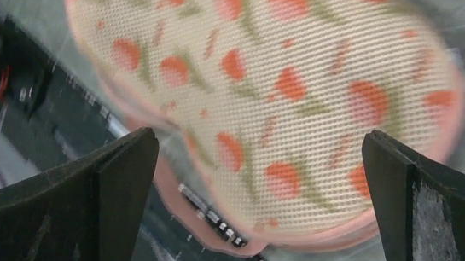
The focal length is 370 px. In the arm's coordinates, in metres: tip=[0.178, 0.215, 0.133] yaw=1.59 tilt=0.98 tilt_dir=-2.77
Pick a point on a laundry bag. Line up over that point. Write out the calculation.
Laundry bag: pixel (260, 54)
Where the gripper would land: (327, 124)
Offset right in the picture: about -0.046 m
Offset up in the picture: about 0.045 m
Picture right, in the arm's axes = (cos(yaw), sin(yaw)) = (cos(1.59), sin(1.59)) = (-0.019, 1.000)
Picture up, in the arm's axes = (-sin(yaw), cos(yaw)) = (-1.000, -0.019)
Move = offset right * picture right + offset up * picture up = -0.046 * (-0.019, 1.000) + 0.045 * (-1.000, -0.019) = (-0.044, -0.047) m
Goal = tip + move = (0.178, 0.215) + (-0.044, -0.047) = (0.134, 0.168) m
Distance to move = sqrt((-0.044)^2 + (-0.047)^2) = 0.064 m
Lined up before moving (within 0.02 m)? 0.064 >= 0.02, so no
